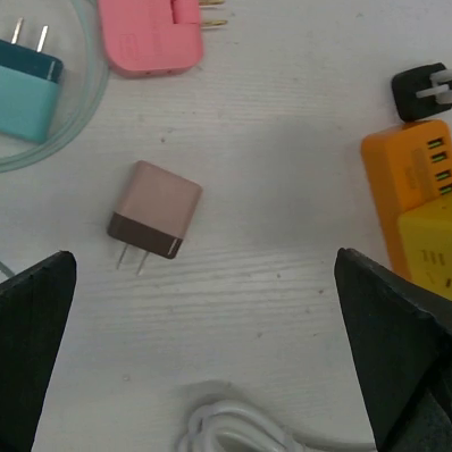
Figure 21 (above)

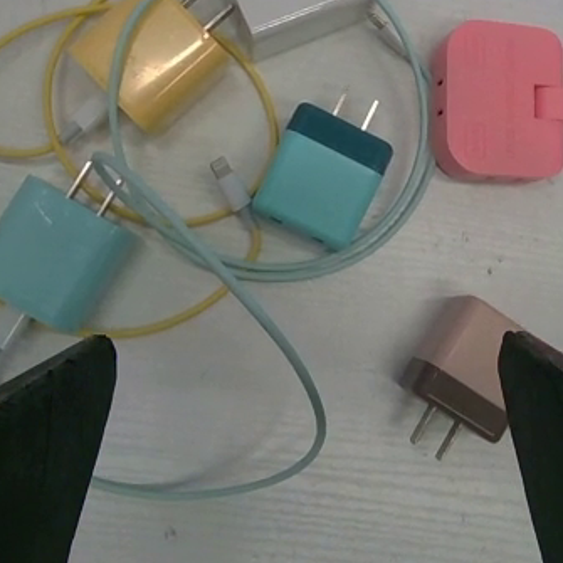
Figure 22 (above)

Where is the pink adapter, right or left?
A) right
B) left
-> A) right
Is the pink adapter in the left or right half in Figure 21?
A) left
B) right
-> A) left
